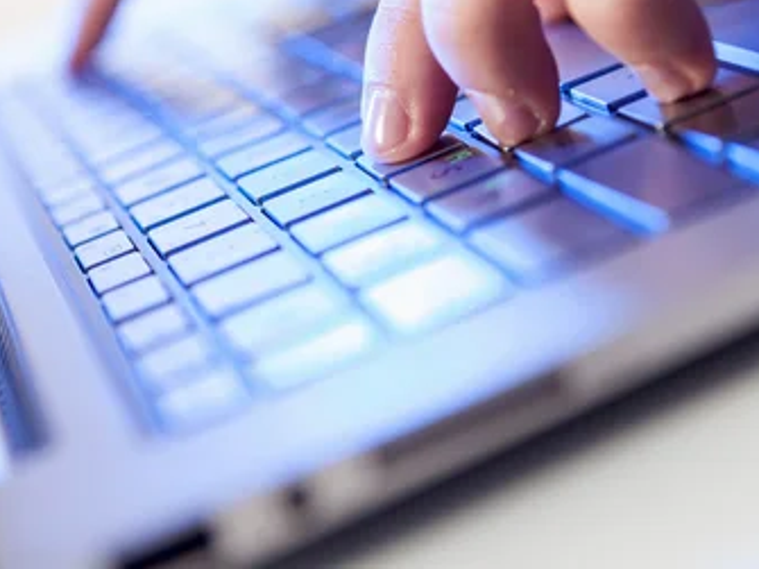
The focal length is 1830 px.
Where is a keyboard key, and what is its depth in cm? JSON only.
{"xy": [646, 182], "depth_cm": 23.6}
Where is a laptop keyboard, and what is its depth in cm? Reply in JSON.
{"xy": [347, 234], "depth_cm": 25.0}
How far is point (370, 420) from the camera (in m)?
0.20
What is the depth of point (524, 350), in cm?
20.7
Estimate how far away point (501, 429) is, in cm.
20.4
